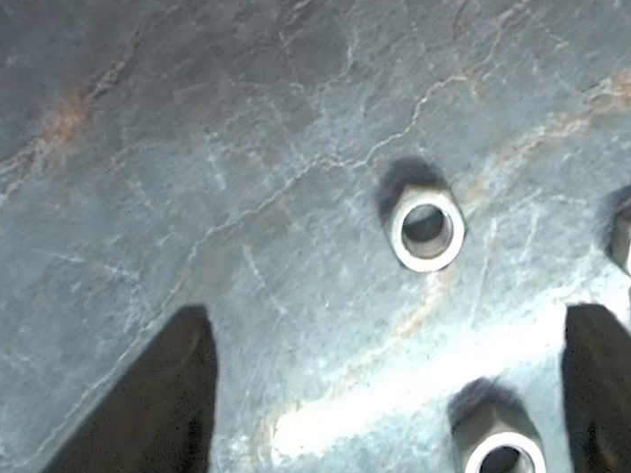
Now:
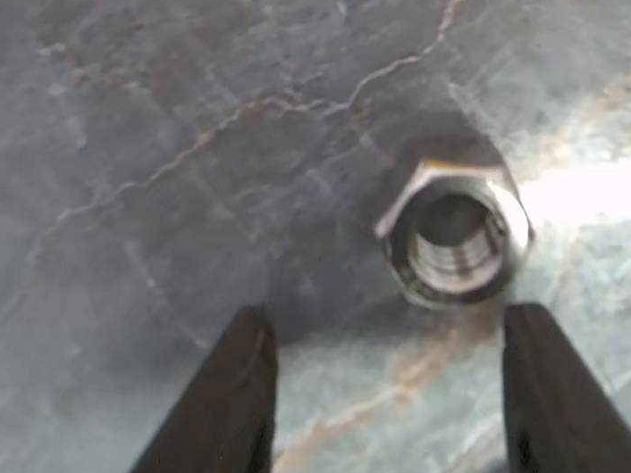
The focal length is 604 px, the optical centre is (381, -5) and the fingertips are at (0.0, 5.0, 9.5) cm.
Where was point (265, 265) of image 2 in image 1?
[320, 259]
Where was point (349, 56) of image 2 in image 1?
[366, 134]
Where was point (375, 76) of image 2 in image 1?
[380, 145]
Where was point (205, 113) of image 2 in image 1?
[289, 169]
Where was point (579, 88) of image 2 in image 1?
[488, 148]
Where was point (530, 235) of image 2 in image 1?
[466, 235]
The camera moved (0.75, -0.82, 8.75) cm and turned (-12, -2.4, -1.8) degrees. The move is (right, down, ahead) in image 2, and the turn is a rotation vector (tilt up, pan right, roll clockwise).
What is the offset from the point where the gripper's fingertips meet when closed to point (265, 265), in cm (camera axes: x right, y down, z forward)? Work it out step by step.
Match in image 1: (320, 259)
Lens distortion: small
Without the rotation = (320, 259) rotated by (12, 2.4, 1.8) degrees = (343, 117)
Shift in y = 117 - 265 = -148 px
Pixels from centre = 117 - (-5) = 122 px
Depth = (focal length * move down - pixels from centre * move ahead) / shift = (604 * (-0.82) - 122 * 8.75) / (-148) = (-495.28 - 1067.5) / (-148) = -1562.78 / (-148) = 10.6 cm
Right of the camera ≈ -2.0 cm
Down from the camera ≈ 4.4 cm
From the fingertips = (right, down, depth) - fingertips = (-2.0, 4.4, 10.6) - (0.0, 5.0, 9.5) = (-2.0, -0.6, 1.1) cm
Between the fingers? maybe
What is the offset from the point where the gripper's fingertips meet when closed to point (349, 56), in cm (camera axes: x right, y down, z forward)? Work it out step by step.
Match in image 1: (366, 134)
Lens distortion: small, but non-square pixels can throw off triangulation
Estimated depth ≈ 9.3 cm
Right of the camera = (x - centre x) * depth / focal length = (349 - 381) * 9.3 / 604 = -0.5 cm
Down from the camera = (y - centre y) * depth / focal length = (56 - (-5)) * 9.3 / 604 = 0.9 cm
From the fingertips = (right, down, depth) - fingertips = (-0.5, 0.9, 9.3) - (0.0, 5.0, 9.5) = (-0.5, -4.1, -0.2) cm
Between the fingers? no
